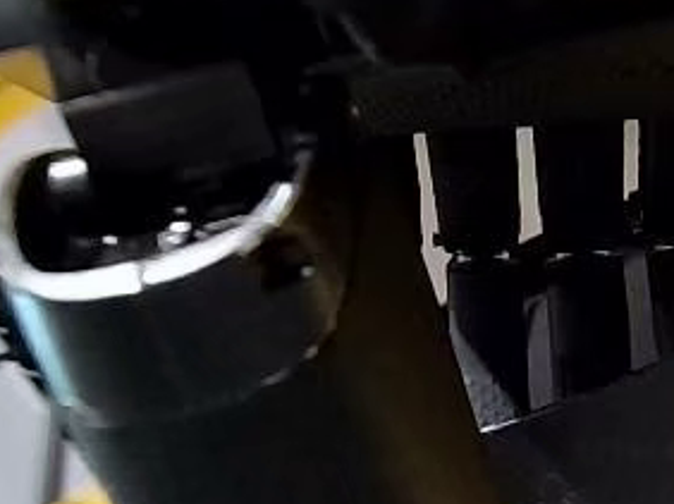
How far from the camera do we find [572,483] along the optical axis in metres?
0.087

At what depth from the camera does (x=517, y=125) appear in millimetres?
68

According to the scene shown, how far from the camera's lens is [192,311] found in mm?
57

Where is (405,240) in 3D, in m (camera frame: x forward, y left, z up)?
(0.064, -0.006, 0.001)

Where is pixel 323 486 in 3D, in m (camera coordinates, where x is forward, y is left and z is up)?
(0.061, 0.001, -0.020)

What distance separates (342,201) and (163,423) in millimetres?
22

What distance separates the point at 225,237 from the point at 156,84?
13 millimetres

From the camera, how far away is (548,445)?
0.086 metres

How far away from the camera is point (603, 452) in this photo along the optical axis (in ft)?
0.284

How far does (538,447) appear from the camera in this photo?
0.086 meters

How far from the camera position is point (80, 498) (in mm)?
728

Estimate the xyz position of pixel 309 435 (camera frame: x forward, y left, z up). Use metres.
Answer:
(0.060, 0.002, -0.015)

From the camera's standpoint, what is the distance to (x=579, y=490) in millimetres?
87

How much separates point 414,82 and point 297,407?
29 mm

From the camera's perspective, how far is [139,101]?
6.1cm

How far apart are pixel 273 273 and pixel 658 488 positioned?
0.203 feet

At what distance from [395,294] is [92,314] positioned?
23mm
